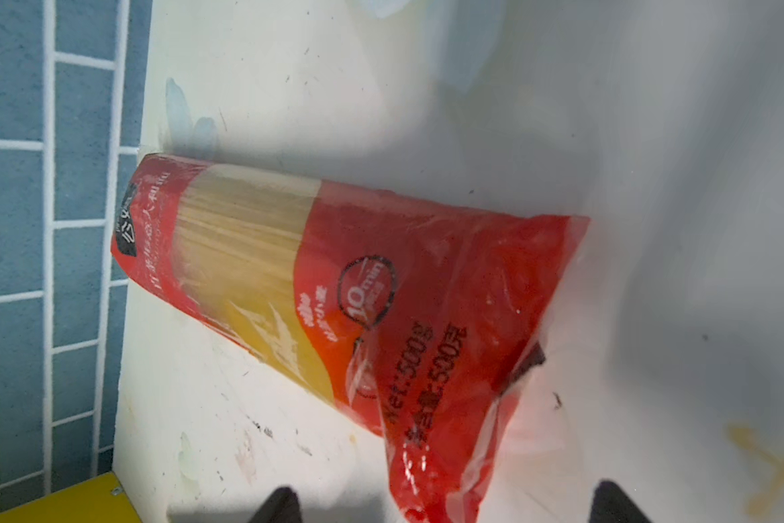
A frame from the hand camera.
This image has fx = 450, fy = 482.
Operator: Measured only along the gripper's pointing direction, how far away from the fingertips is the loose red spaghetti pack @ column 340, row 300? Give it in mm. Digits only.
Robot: 46
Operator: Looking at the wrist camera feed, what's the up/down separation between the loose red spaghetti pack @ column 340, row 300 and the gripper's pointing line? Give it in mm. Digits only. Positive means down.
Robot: -18
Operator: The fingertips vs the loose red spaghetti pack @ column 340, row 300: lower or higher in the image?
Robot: lower
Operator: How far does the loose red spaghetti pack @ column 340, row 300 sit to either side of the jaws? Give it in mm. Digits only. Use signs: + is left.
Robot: 25
